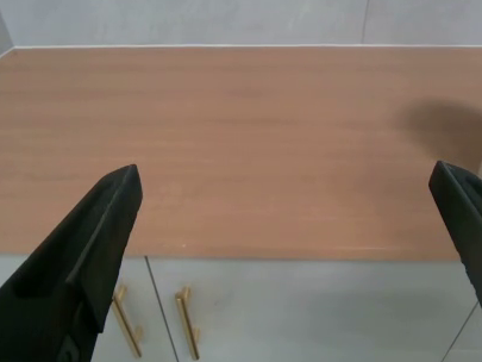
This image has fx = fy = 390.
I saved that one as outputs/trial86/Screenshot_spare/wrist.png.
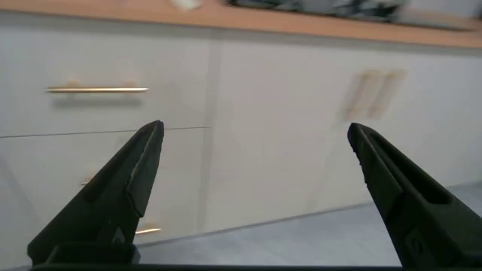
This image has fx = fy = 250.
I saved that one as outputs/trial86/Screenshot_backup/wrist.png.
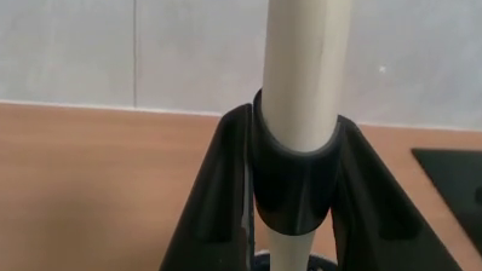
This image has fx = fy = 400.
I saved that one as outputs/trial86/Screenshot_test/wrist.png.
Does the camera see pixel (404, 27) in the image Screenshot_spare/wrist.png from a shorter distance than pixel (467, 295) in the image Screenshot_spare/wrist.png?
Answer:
No.
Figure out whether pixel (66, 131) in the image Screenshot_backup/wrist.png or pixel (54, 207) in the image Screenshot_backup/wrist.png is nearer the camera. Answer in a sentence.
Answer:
Pixel (66, 131) in the image Screenshot_backup/wrist.png is closest.
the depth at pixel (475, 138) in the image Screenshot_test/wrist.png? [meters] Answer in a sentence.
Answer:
Pixel (475, 138) in the image Screenshot_test/wrist.png sits about 0.798 metres away.
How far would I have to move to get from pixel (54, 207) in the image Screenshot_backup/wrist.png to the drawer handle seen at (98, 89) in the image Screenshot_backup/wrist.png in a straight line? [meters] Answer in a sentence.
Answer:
I'd say 0.361 metres.
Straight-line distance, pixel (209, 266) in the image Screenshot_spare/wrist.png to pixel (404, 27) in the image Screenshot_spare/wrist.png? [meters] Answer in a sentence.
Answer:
It comes to 0.692 metres.
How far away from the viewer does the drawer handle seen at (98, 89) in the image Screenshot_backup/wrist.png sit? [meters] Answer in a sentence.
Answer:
It's 0.448 metres away.
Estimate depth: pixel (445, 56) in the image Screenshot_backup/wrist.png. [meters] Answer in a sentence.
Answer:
It's 0.701 metres away.
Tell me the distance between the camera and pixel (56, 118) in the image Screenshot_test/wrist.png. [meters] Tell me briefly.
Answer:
Estimated at 0.601 metres.
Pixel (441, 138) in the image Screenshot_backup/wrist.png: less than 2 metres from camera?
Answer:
Yes.
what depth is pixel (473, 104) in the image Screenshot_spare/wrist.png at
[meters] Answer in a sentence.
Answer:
The camera is 0.620 metres from pixel (473, 104) in the image Screenshot_spare/wrist.png.
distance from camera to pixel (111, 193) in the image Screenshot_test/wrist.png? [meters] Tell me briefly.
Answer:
0.515 metres or so.
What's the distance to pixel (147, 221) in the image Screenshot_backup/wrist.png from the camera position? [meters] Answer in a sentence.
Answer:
Pixel (147, 221) in the image Screenshot_backup/wrist.png sits about 0.737 metres away.
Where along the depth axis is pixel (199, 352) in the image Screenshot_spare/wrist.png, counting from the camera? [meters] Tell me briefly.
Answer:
0.554 metres, roughly.
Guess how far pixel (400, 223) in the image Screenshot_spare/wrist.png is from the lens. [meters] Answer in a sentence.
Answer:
The camera is 0.418 metres from pixel (400, 223) in the image Screenshot_spare/wrist.png.
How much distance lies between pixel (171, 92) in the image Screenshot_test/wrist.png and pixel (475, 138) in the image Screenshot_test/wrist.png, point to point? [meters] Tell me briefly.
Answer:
Roughly 0.628 metres.
